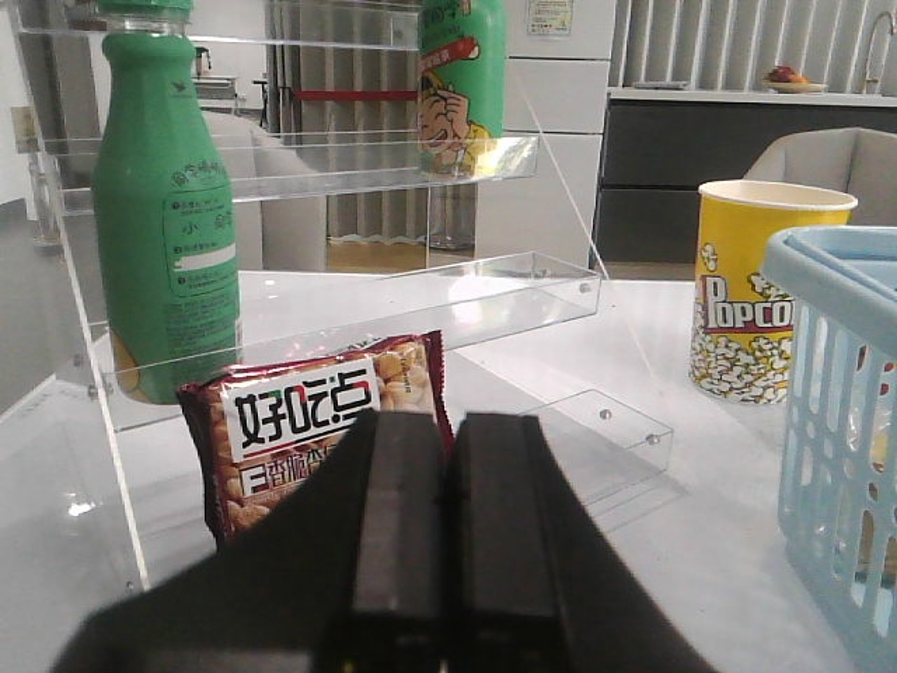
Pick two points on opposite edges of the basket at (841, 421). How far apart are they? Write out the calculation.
Physical size ≈ 21.2 cm
Opposite edges: (829, 226), (829, 620)
Apparent size = 620 − 226 = 394 px
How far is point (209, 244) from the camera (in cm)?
34.0
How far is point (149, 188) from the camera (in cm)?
31.8
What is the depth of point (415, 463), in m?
0.096
